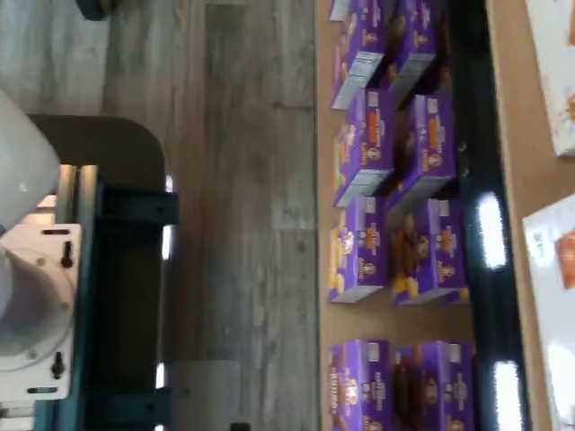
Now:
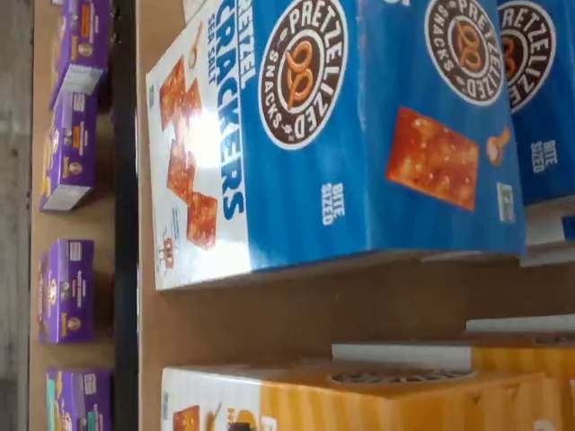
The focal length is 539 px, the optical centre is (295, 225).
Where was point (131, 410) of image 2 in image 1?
out of view
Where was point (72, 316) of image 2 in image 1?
[376, 419]
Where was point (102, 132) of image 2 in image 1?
hidden
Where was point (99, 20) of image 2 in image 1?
[382, 124]
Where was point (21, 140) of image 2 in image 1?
[307, 235]
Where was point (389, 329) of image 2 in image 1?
out of view
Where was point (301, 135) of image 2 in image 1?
out of view
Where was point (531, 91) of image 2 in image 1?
out of view
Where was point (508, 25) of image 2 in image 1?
out of view
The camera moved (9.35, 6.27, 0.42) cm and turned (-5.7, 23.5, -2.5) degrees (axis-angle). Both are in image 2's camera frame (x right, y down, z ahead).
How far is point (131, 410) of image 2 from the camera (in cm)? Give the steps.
In image 1: out of view, so can't triangulate
Depth ≈ 34.1 cm
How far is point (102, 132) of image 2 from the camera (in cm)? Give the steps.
In image 1: hidden, so can't triangulate
Depth ≈ 101.1 cm
